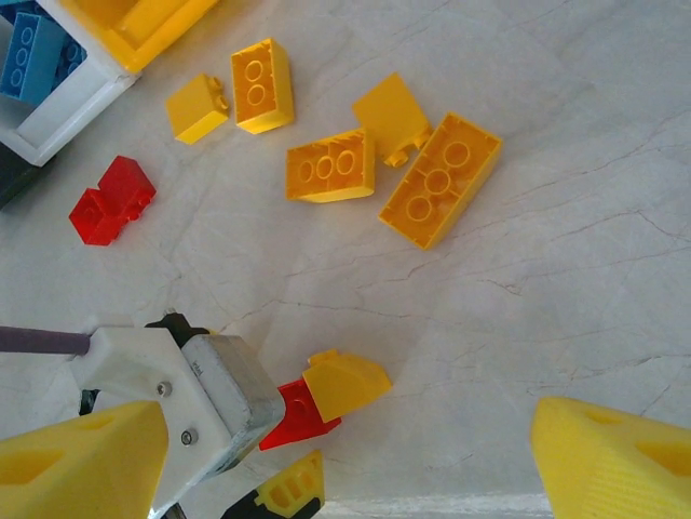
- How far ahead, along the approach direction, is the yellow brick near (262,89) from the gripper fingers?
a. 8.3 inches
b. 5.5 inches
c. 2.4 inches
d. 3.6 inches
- a
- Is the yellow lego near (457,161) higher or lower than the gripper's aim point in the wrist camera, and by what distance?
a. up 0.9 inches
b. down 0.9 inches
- a
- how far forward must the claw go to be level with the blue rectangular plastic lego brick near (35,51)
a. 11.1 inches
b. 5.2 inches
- a
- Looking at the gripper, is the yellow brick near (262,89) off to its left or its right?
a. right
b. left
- b
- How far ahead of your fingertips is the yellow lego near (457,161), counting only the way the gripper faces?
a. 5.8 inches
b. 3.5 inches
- a
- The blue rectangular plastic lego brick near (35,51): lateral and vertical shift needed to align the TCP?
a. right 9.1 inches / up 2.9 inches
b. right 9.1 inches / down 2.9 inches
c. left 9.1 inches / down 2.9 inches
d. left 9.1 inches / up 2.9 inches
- d
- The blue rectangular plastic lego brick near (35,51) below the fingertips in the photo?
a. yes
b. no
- b
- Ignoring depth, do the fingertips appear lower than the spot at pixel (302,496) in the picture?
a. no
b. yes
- a
